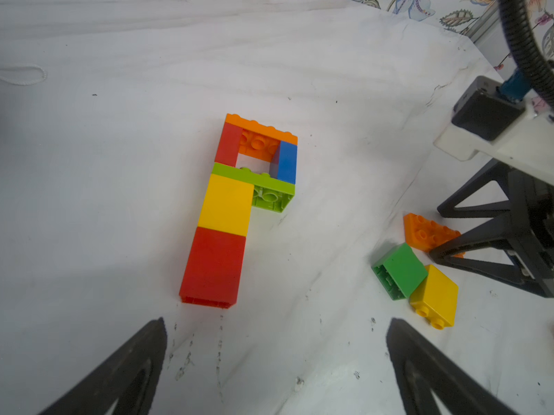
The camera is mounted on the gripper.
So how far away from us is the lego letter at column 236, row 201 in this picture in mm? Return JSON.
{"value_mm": 157}
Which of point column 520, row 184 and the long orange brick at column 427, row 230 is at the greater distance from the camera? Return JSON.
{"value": "long orange brick at column 427, row 230"}
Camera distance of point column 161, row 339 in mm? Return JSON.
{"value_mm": 94}
